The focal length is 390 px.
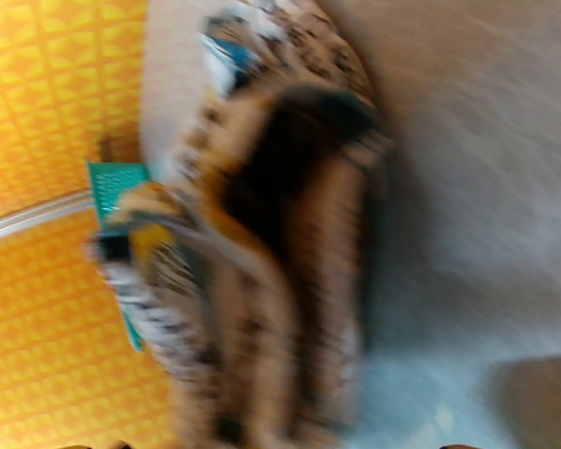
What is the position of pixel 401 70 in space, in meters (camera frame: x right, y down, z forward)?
(0.034, -0.043, 0.097)

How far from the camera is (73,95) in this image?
19.52 inches

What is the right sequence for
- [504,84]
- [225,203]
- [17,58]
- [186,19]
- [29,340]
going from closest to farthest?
[504,84]
[225,203]
[186,19]
[17,58]
[29,340]

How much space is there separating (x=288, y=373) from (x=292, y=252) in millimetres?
31

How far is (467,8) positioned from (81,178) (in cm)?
81.3

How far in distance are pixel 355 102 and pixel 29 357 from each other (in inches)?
33.21

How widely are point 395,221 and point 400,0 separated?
0.221 ft

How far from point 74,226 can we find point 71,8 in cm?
54.9

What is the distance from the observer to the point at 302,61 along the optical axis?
11.0 cm

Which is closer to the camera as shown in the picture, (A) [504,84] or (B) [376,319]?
(A) [504,84]

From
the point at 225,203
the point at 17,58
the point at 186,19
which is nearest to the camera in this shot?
the point at 225,203

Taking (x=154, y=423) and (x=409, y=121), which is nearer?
(x=409, y=121)

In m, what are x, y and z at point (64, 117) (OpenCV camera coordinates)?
(-0.343, -0.183, 0.535)

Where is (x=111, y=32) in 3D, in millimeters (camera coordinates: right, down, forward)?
(-211, -256, 417)

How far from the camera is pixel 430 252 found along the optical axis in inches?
4.13

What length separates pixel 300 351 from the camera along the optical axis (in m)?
0.10

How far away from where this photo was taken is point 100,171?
2.006ft

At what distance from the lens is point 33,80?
1.386ft

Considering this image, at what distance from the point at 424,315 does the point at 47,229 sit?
0.85m

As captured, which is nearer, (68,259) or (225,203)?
(225,203)

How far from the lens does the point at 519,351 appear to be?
0.08 m

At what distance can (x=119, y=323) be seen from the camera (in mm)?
748

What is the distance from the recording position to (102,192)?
0.60 metres
